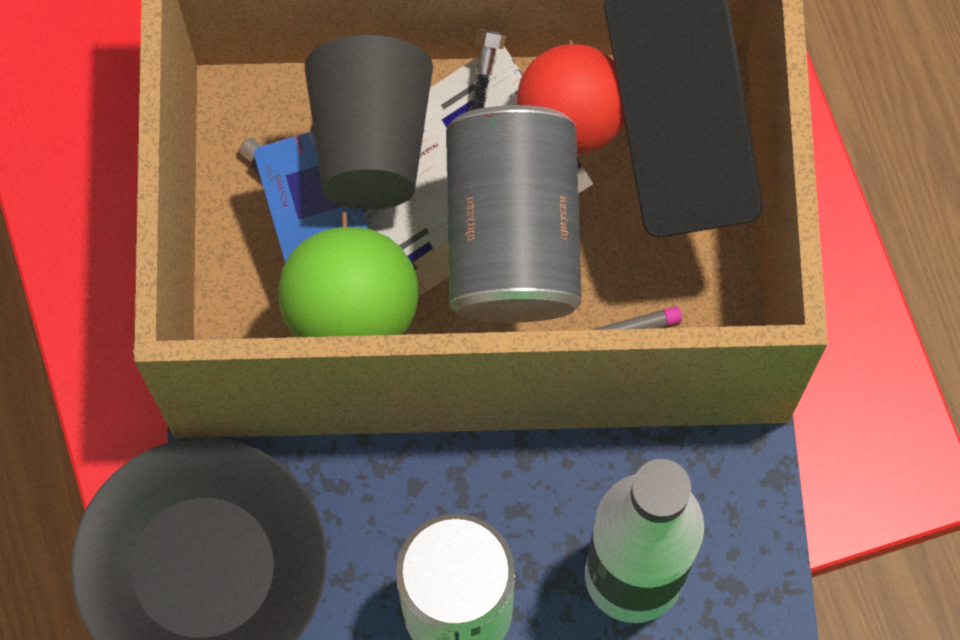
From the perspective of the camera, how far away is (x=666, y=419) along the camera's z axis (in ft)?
4.62

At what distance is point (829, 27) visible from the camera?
219.7 centimetres

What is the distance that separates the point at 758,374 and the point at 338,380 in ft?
0.79

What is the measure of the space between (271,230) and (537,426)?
212 millimetres

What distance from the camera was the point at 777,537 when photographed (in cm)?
140.1

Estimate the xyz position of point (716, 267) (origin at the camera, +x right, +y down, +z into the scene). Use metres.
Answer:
(0.149, -0.033, 1.450)

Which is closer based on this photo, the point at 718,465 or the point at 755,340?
the point at 755,340

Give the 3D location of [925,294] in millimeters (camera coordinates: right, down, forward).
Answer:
(410, -23, 2117)

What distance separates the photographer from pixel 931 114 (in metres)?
2.17

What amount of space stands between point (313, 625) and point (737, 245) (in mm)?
357

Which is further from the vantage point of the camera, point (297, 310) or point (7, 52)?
point (7, 52)

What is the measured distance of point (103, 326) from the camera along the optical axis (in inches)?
56.81

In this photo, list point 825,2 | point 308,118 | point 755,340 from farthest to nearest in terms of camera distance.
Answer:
1. point 825,2
2. point 308,118
3. point 755,340

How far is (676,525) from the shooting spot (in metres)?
1.21

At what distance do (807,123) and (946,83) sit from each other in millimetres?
924

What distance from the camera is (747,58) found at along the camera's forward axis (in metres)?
1.49

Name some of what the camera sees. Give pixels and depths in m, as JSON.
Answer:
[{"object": "bolt", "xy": [485, 64], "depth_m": 1.391}, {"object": "cup", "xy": [368, 118], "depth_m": 1.319}]

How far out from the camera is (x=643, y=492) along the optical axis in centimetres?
117.4
